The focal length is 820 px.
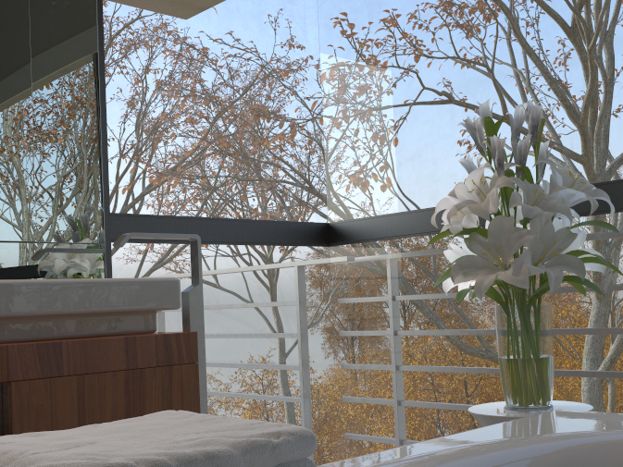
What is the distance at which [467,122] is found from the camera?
214 centimetres

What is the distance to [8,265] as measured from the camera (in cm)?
233

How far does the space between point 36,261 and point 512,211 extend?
1.35m

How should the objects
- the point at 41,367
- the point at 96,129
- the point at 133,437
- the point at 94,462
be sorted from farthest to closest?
the point at 96,129
the point at 41,367
the point at 133,437
the point at 94,462

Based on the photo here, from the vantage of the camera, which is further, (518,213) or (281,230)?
(281,230)

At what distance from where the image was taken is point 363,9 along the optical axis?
19.3 ft

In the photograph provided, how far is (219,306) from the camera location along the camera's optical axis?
26.8 ft

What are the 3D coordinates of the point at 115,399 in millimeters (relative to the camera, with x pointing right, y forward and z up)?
(-480, 2003, -408)

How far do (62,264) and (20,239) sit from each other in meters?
0.15

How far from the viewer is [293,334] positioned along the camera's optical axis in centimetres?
850

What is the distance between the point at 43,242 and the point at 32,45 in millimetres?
582

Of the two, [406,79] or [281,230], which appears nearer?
[281,230]

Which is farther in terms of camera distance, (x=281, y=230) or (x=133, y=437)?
(x=281, y=230)

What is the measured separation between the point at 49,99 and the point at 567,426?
5.70 feet

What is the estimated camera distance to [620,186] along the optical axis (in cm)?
235

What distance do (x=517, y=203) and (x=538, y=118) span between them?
9.8 inches

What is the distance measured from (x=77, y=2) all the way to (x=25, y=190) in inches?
24.6

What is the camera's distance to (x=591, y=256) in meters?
2.04

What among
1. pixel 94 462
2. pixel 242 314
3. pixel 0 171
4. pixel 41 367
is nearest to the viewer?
pixel 94 462

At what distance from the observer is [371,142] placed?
18.7 feet

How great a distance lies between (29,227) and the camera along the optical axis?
237cm

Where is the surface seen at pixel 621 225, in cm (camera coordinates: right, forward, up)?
(602, 1588, 16)

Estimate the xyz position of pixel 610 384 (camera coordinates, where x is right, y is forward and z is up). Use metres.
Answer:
(14.49, 39.31, -7.31)
